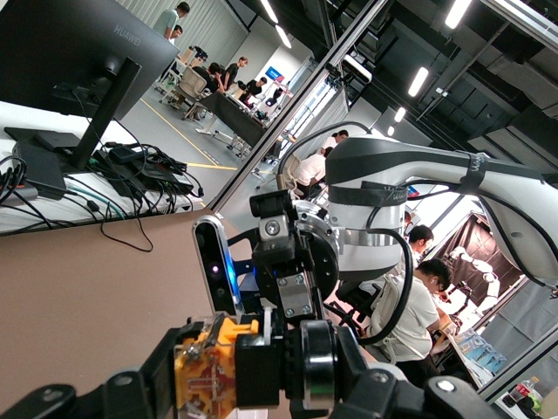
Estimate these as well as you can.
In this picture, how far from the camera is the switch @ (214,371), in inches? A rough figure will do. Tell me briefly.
Estimated at 5 inches.

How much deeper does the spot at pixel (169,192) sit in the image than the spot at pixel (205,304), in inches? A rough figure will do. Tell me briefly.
The spot at pixel (169,192) sits 12 inches further back.

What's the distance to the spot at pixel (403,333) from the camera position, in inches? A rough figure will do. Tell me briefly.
Looks like 90 inches.

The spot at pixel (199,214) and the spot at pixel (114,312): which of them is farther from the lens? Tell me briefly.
The spot at pixel (199,214) is further.

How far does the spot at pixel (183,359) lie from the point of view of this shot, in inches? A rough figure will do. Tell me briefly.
5 inches, roughly.

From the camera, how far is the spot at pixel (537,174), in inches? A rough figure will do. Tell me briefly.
I'd say 16 inches.

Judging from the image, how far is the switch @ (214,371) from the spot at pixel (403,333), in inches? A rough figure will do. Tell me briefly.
About 96 inches.

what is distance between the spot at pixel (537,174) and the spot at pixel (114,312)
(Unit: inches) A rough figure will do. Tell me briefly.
Close to 27 inches.

